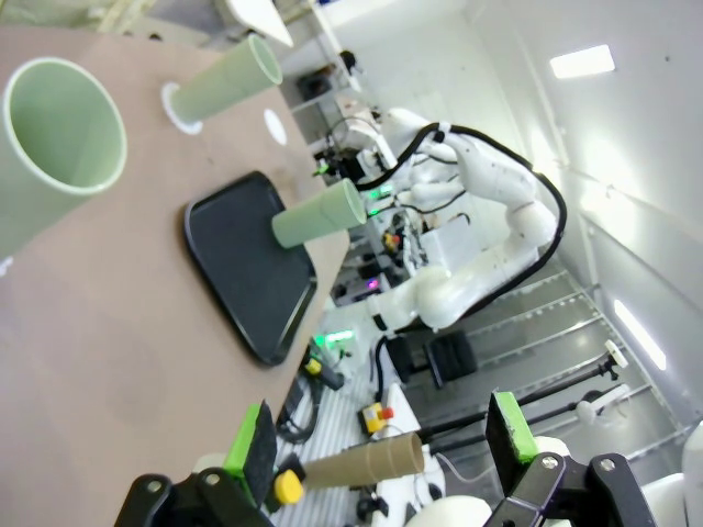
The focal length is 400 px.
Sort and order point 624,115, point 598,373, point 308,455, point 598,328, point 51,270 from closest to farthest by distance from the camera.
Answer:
point 51,270
point 598,373
point 308,455
point 624,115
point 598,328

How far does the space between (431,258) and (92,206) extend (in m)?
2.478

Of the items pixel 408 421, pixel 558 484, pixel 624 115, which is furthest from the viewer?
pixel 624 115

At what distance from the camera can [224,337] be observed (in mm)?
492

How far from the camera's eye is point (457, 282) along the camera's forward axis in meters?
0.993

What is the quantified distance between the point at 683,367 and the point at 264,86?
299.5 cm

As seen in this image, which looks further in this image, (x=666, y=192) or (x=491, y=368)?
(x=491, y=368)

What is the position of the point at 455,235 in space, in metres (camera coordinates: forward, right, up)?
(2.662, 0.708, 0.230)

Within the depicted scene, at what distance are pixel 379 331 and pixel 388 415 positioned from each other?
27.6 cm

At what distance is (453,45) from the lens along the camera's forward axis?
4.247m

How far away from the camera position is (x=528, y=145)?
159.86 inches

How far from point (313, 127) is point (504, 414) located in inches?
181.79

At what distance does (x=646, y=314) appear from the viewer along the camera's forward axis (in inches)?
98.02

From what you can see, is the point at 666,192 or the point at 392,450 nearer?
the point at 392,450

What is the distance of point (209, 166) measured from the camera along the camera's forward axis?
596mm

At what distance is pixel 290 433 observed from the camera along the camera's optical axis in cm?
79.0

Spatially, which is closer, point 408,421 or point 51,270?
point 51,270

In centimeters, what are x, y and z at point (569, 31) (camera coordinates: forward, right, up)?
(218.3, 154.4, 168.2)

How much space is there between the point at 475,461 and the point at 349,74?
10.937ft

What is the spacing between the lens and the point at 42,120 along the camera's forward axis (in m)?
0.184

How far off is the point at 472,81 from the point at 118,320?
16.208 feet

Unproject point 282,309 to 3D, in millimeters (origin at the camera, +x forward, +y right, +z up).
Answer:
(662, -114, -66)

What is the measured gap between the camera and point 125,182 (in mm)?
405
